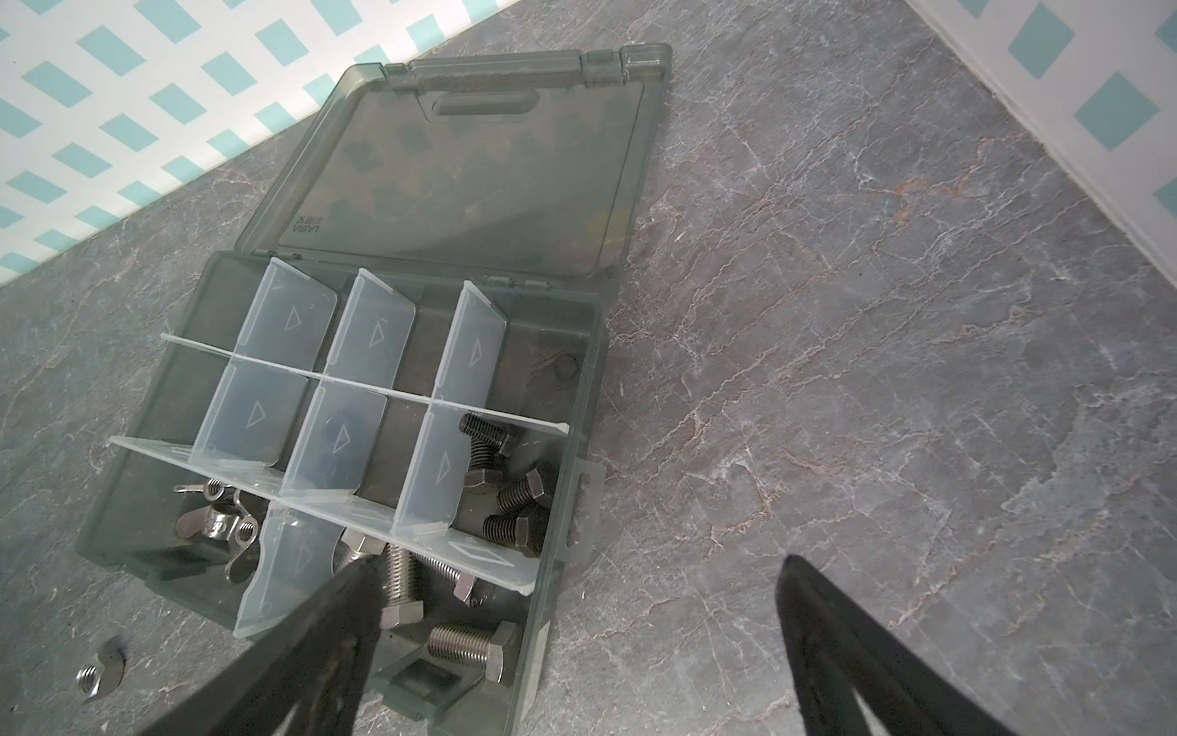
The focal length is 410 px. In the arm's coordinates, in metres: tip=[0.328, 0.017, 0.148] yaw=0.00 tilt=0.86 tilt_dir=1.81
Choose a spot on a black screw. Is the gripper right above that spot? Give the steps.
Black screw: at (488, 433)
Where the gripper would land: (642, 547)
Error right in the picture ≈ -0.081 m
Error up in the picture ≈ 0.056 m
Picture right, in the arm's axes = (cos(yaw), sin(yaw)) = (cos(0.00), sin(0.00)) = (1.000, 0.000)
Picture up, in the arm's axes = (-sin(yaw), cos(yaw)) = (0.000, 1.000)
Move = error right * picture right + error up * picture up = -0.081 * (1.000, 0.000) + 0.056 * (0.000, 1.000) = (-0.081, 0.056) m
Target = tip + move = (0.328, 0.017) + (-0.081, 0.056) = (0.247, 0.073) m
Distance to move = sqrt((-0.081)^2 + 0.056^2) = 0.098 m
Lined up (within 0.02 m)? 0.098 >= 0.02, so no
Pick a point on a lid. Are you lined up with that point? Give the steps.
Lid: at (468, 167)
Where the gripper would land: (642, 547)
Error right in the picture ≈ -0.121 m
Error up in the picture ≈ 0.257 m
Picture right, in the arm's axes = (cos(yaw), sin(yaw)) = (cos(0.00), sin(0.00)) = (1.000, 0.000)
Picture up, in the arm's axes = (-sin(yaw), cos(yaw)) = (0.000, 1.000)
Move = error right * picture right + error up * picture up = -0.121 * (1.000, 0.000) + 0.257 * (0.000, 1.000) = (-0.121, 0.257) m
Target = tip + move = (0.328, 0.017) + (-0.121, 0.257) = (0.207, 0.274) m
Distance to move = sqrt((-0.121)^2 + 0.257^2) = 0.284 m
Lined up (within 0.02 m)? 0.284 >= 0.02, so no
